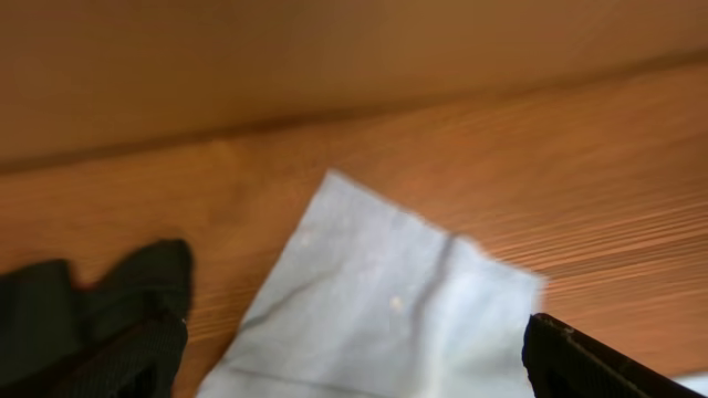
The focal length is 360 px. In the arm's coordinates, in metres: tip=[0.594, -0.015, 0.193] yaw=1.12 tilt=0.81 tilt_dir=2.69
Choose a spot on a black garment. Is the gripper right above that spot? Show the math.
Black garment: at (74, 359)
Spot straight below the gripper: (353, 330)
Gap right in the picture ~ -0.050 m
Gap up in the picture ~ -0.007 m
Picture right, in the arm's axes = (cos(yaw), sin(yaw)) = (cos(1.12), sin(1.12)) = (0.436, 0.900)
Picture up, in the arm's axes = (-sin(yaw), cos(yaw)) = (-0.900, 0.436)
Move = gap right * picture right + gap up * picture up = -0.050 * (0.436, 0.900) + (-0.007) * (-0.900, 0.436) = (-0.015, -0.048) m
Goal = tip + move = (0.594, -0.015) + (-0.015, -0.048) = (0.579, -0.063) m
Length of the move = sqrt((-0.015)**2 + (-0.048)**2) = 0.050 m
Lined up (within 0.02 m)? 0.050 >= 0.02, so no
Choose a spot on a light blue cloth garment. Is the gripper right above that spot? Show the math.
Light blue cloth garment: at (387, 316)
Spot straight below the gripper: (353, 330)
Gap right in the picture ~ 0.027 m
Gap up in the picture ~ 0.009 m
Picture right, in the arm's axes = (cos(yaw), sin(yaw)) = (cos(1.12), sin(1.12)) = (0.436, 0.900)
Picture up, in the arm's axes = (-sin(yaw), cos(yaw)) = (-0.900, 0.436)
Move = gap right * picture right + gap up * picture up = 0.027 * (0.436, 0.900) + 0.009 * (-0.900, 0.436) = (0.004, 0.028) m
Goal = tip + move = (0.594, -0.015) + (0.004, 0.028) = (0.598, 0.013) m
Length of the move = sqrt(0.004**2 + 0.028**2) = 0.028 m
Lined up (within 0.02 m)? 0.028 >= 0.02, so no
